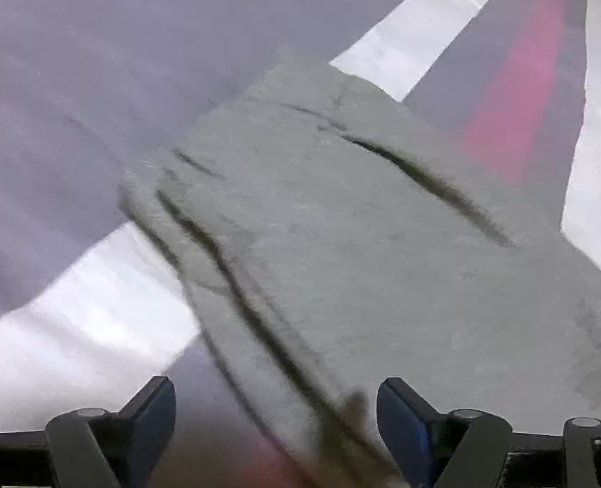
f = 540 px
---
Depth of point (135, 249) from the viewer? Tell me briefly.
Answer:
Roughly 199 mm.
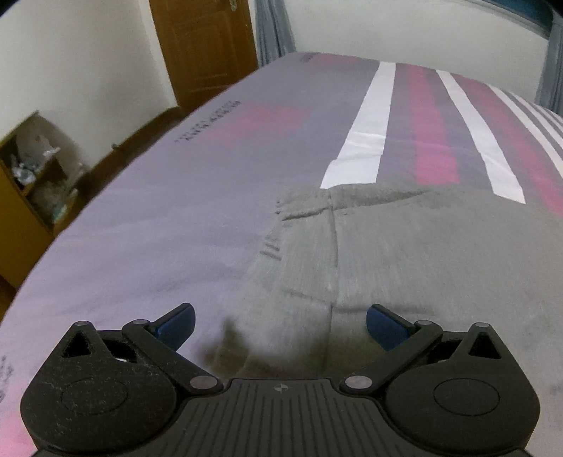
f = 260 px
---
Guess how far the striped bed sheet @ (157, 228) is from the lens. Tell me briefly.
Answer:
Looks like 250 mm.
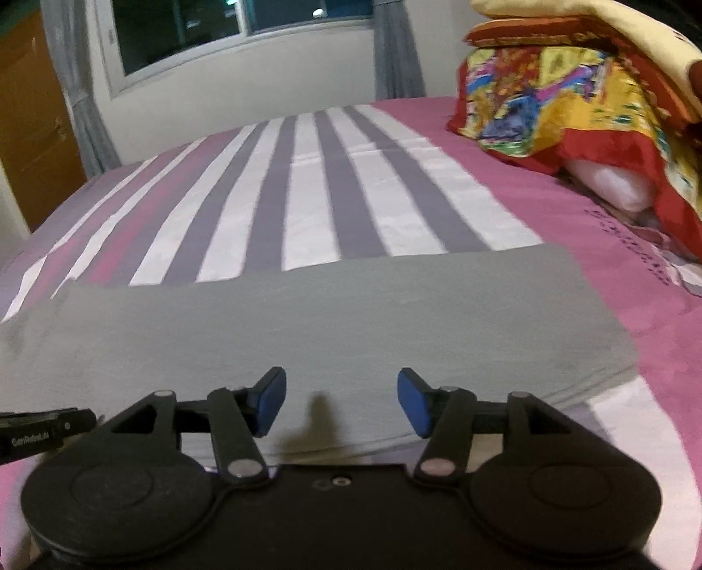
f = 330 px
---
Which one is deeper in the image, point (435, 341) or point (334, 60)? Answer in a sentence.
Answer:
Point (334, 60) is farther.
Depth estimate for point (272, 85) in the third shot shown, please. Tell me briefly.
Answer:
Depth: 1529 mm.
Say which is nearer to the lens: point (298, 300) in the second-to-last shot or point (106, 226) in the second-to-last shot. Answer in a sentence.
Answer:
It looks like point (298, 300) in the second-to-last shot is nearer.
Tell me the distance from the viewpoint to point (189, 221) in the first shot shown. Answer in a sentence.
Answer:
I'd estimate 212 mm.
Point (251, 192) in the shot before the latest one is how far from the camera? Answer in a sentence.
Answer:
It's 271 mm away.
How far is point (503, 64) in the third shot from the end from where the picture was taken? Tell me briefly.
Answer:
Looks like 457 mm.
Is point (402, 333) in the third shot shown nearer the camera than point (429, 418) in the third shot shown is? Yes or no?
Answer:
no
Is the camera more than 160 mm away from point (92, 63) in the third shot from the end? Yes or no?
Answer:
yes
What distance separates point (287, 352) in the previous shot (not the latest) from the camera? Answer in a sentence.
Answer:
I'd say 155 mm.
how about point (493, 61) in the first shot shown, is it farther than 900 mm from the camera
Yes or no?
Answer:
no
